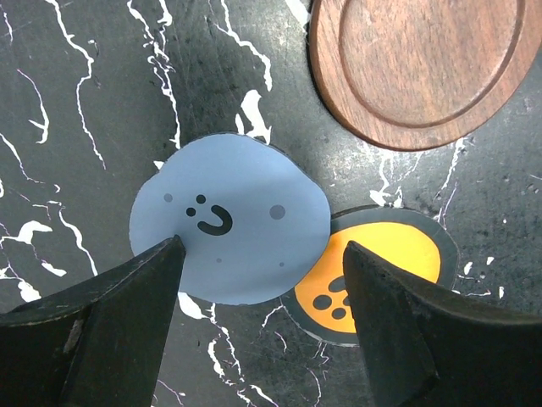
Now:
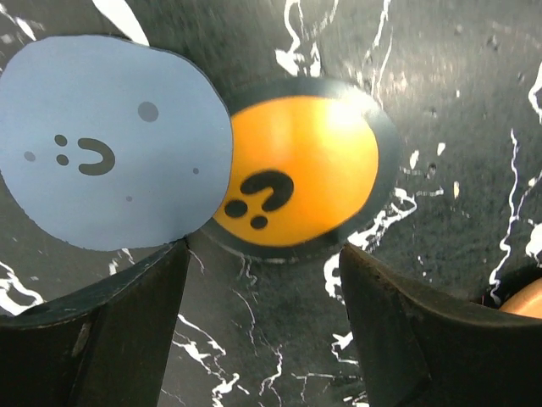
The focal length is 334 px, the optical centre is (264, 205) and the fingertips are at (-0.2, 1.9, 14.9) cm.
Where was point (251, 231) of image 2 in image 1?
[331, 320]
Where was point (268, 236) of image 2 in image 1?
[344, 325]
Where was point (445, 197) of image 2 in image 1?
[491, 298]
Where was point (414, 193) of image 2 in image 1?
[466, 294]
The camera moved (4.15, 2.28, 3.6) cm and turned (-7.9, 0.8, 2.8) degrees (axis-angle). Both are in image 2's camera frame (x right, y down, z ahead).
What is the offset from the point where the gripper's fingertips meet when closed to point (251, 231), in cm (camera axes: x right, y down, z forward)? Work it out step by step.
Same point in image 1: (331, 320)
Lens distortion: small
Without the rotation = (331, 320) rotated by (7.9, -0.8, -2.8) degrees = (328, 267)
Disparity in x = 328 − 251 = 77 px
Pixels from centre = 328 − 264 = 64 px
Depth = (focal length × move right − pixels from centre × move ahead) / disparity = (334 × 4.15 − 64 × 3.6) / 77 = (1386.1 − 230.4) / 77 = 1155.7 / 77 = 15.0 cm
Right of the camera = (x − centre x) × depth / focal length = (251 − 264) × 15.0 / 334 = -0.6 cm
Down from the camera = (y − centre y) × depth / focal length = (231 − 205) × 15.0 / 334 = 1.2 cm
From the fingertips = (right, down, depth) − fingertips = (-0.6, 1.2, 15.0) − (-0.2, 1.9, 14.9) = (-0.4, -0.7, 0.1) cm
Would the fingertips close on that exact spot? maybe
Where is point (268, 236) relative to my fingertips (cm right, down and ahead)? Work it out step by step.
Same point in image 1: (344, 325)
Lens distortion: small
Without the rotation = (344, 325) rotated by (7.9, -0.8, -2.8) degrees = (341, 271)
Disparity in x = 341 − 268 = 73 px
Pixels from centre = 341 − 264 = 77 px
Depth = (focal length × move right − pixels from centre × move ahead) / disparity = (334 × 4.15 − 77 × 3.6) / 73 = (1386.1 − 277.2) / 73 = 1108.9 / 73 = 15.2 cm
Right of the camera = (x − centre x) × depth / focal length = (268 − 264) × 15.2 / 334 = 0.2 cm
Down from the camera = (y − centre y) × depth / focal length = (236 − 205) × 15.2 / 334 = 1.4 cm
From the fingertips = (right, down, depth) − fingertips = (0.2, 1.4, 15.2) − (-0.2, 1.9, 14.9) = (0.4, -0.5, 0.3) cm
Would the fingertips close on that exact spot? maybe
